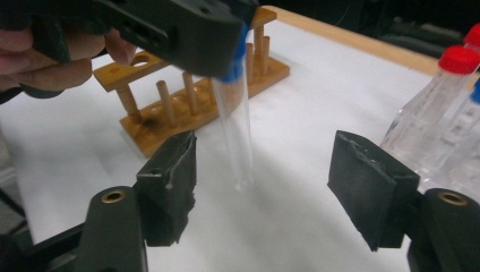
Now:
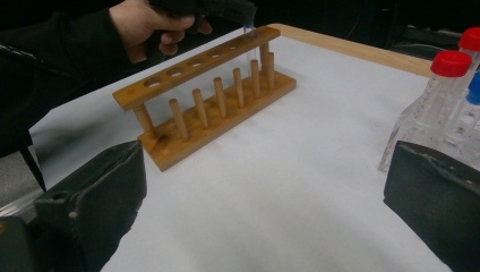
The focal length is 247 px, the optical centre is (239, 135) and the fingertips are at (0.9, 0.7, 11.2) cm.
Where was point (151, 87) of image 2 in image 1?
[136, 67]
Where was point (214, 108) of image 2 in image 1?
[204, 92]
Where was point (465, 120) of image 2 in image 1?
[464, 119]
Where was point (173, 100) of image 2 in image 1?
[161, 82]
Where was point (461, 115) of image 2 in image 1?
[460, 113]
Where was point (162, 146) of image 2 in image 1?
[147, 131]
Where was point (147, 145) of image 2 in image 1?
[131, 130]
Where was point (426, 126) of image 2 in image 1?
[424, 123]
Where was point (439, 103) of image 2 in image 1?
[441, 100]
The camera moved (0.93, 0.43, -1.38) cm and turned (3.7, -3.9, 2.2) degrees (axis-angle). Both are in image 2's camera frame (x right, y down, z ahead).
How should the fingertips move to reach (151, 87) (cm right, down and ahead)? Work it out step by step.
Match in image 1: (136, 67)
Lens distortion: small
With the camera's turn undone = (136, 67) rotated by (-3.7, 3.9, -2.2) degrees = (154, 89)
Parallax in x = 154 − 151 = 3 px, too small to triangulate
Depth by eye ≈ 27.3 cm
Right of the camera = (x − centre x) × depth / focal length = (151 − 239) × 27.3 / 247 = -9.7 cm
Down from the camera = (y − centre y) × depth / focal length = (87 − 135) × 27.3 / 247 = -5.3 cm
From the fingertips = (right, down, depth) − fingertips = (-9.7, -5.3, 27.3) − (0.9, 0.7, 11.2) = (-10.6, -6.0, 16.1) cm
Would closing now pinch that exact spot? no
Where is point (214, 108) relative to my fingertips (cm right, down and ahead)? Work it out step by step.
Match in image 1: (204, 92)
Lens distortion: small
With the camera's turn undone = (204, 92) rotated by (-3.7, 3.9, -2.2) degrees = (220, 110)
Parallax in x = 220 − 214 = 6 px, too small to triangulate
Depth by eye ≈ 35.0 cm
Right of the camera = (x − centre x) × depth / focal length = (214 − 239) × 35.0 / 247 = -3.5 cm
Down from the camera = (y − centre y) × depth / focal length = (108 − 135) × 35.0 / 247 = -3.8 cm
From the fingertips = (right, down, depth) − fingertips = (-3.5, -3.8, 35.0) − (0.9, 0.7, 11.2) = (-4.4, -4.5, 23.8) cm
Would closing now pinch that exact spot? no
